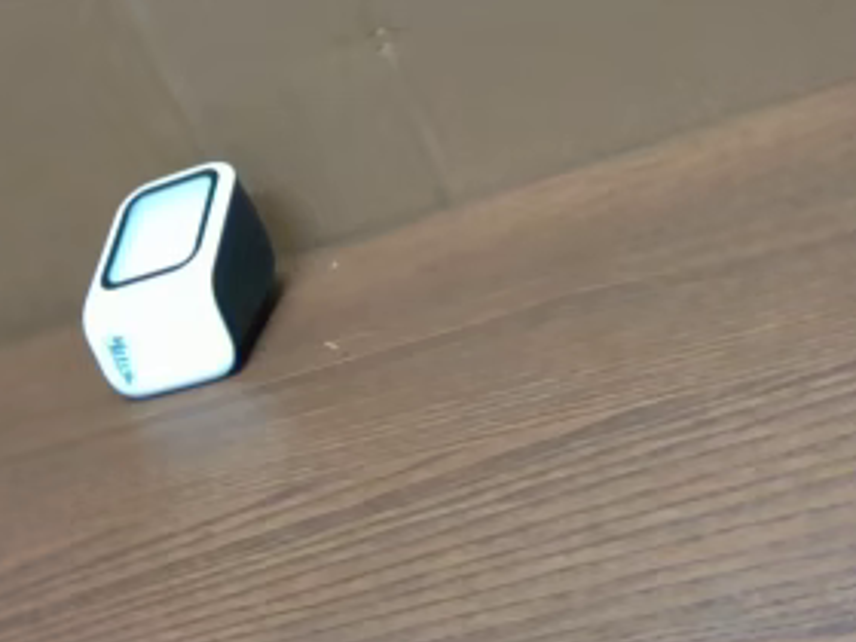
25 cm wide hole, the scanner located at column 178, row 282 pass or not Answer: yes
